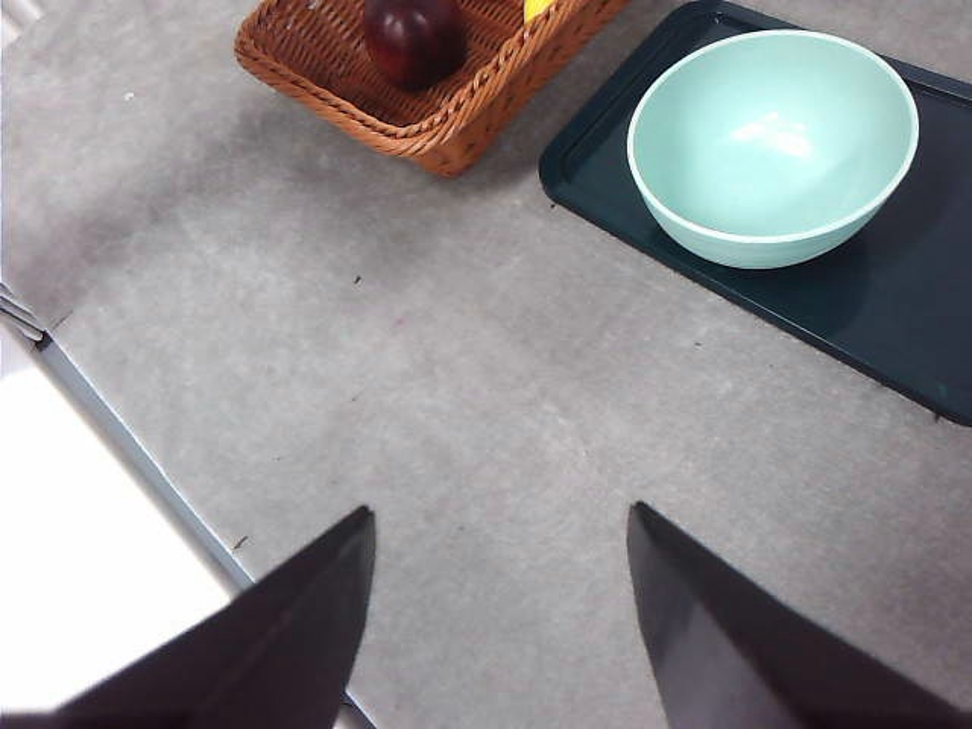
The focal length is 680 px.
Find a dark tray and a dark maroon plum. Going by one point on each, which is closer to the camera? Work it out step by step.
Dark tray: pixel (912, 302), depth ≈ 31.1 cm
Dark maroon plum: pixel (412, 38), depth ≈ 40.4 cm
Depths: 31.1 < 40.4
Answer: dark tray
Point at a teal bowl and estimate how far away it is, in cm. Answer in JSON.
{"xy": [772, 145], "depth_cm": 36.0}
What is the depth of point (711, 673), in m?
0.085
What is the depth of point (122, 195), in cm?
49.3
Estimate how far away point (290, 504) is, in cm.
35.2
